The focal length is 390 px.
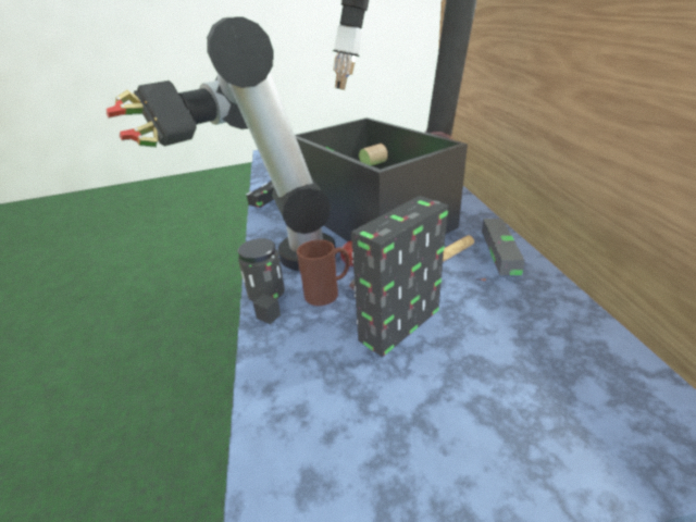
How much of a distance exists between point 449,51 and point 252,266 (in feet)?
2.540

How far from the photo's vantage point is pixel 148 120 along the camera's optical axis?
0.711 meters

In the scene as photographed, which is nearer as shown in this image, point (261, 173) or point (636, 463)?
point (636, 463)

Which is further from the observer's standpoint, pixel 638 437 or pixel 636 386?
pixel 636 386

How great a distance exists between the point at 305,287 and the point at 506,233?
484 millimetres

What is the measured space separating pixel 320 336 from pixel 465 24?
86.6cm

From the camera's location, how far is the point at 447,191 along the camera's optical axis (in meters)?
0.929

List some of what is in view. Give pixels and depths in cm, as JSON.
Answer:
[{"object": "box", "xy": [502, 247], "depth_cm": 85.8}, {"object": "jar", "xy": [261, 269], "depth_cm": 75.3}, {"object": "block", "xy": [266, 309], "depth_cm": 72.9}, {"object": "cylinder", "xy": [373, 154], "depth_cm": 103.9}]

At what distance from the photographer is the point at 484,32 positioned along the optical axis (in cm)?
126.0

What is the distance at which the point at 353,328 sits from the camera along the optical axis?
2.386 ft

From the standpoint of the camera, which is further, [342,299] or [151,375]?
[151,375]

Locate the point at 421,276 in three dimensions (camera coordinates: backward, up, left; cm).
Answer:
(-65.7, -2.6, -12.3)

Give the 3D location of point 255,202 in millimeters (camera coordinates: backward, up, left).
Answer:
(-1196, 177, 283)

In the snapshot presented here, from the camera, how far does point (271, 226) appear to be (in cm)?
109.0

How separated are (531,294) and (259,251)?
54.1cm

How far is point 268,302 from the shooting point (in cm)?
74.1

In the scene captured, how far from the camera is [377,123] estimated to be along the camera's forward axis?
1.118m

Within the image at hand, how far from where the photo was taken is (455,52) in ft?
3.385
